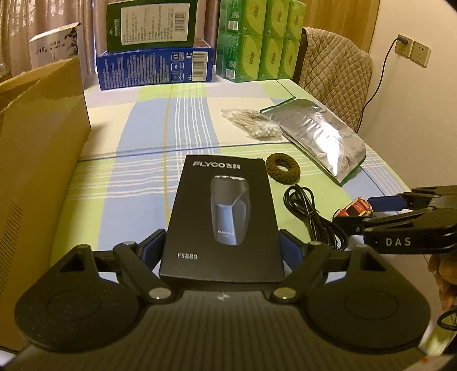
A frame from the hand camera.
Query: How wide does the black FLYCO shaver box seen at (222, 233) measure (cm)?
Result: Roughly 7.0 cm.
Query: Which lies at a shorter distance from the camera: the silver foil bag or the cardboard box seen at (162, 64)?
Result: Looks like the silver foil bag.
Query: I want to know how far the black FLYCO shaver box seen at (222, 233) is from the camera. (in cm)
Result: About 12.9 cm.
